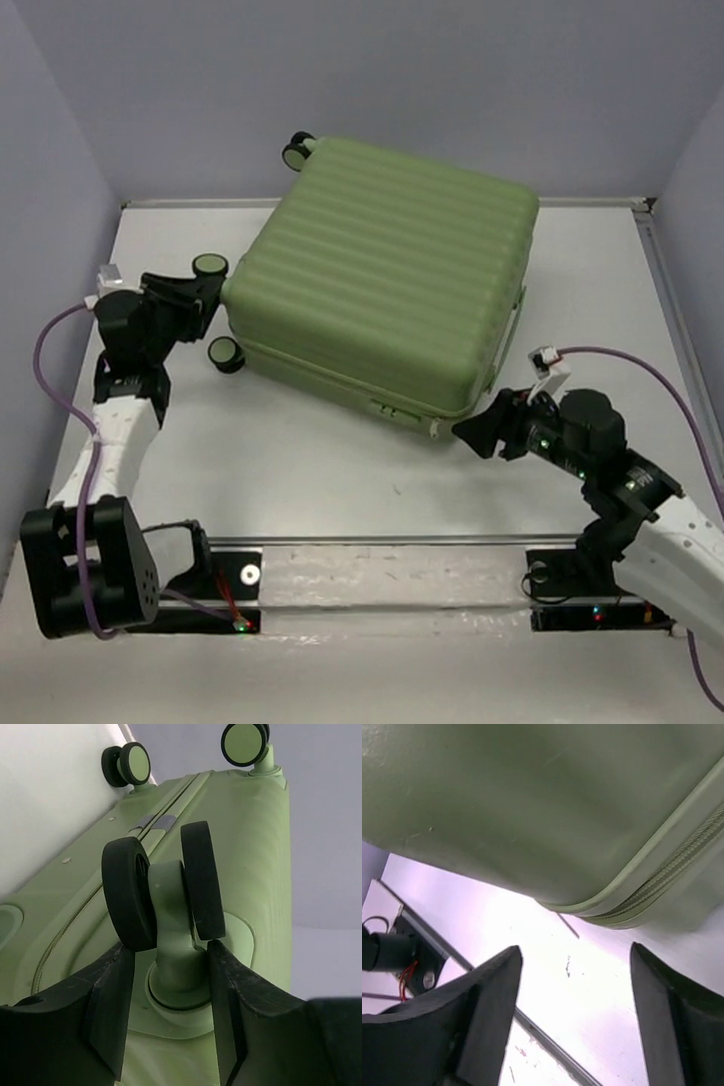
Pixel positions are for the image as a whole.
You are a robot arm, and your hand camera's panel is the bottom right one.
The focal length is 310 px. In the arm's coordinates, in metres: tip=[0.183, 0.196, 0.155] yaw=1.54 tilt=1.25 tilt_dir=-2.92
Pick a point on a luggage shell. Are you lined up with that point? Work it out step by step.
Luggage shell: at (531, 801)
Where the gripper would land, going straight down: (675, 970)
Error right in the image ≈ 0.038 m (measured in the arm's xy plane; from this camera angle, the point appears left of the landing spot)
Error up in the image ≈ 0.028 m
Image right, in the arm's axes = (cos(yaw), sin(yaw)) = (cos(1.54), sin(1.54)) = (0.031, 1.000)
Image up, in the arm's axes = (-sin(yaw), cos(yaw)) = (-1.000, 0.031)
Move = error right · image right + error up · image up = 0.038 · (0.031, 1.000) + 0.028 · (-1.000, 0.031) = (-0.027, 0.039) m
New position = tip + move = (0.183, 0.196) + (-0.027, 0.039) = (0.156, 0.235) m
Length of the move = √((-0.027)² + 0.039²) = 0.047 m
Lined up (within 0.02 m)? 0.047 ≥ 0.02, so no
